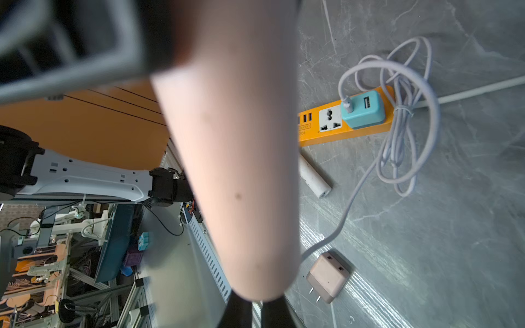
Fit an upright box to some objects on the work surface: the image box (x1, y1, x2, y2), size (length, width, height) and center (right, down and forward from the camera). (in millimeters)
- pink plug adapter: [306, 252, 351, 304], [61, 39, 29], [94, 153, 271] mm
- white cylinder: [299, 154, 332, 198], [74, 23, 21], [84, 19, 313] mm

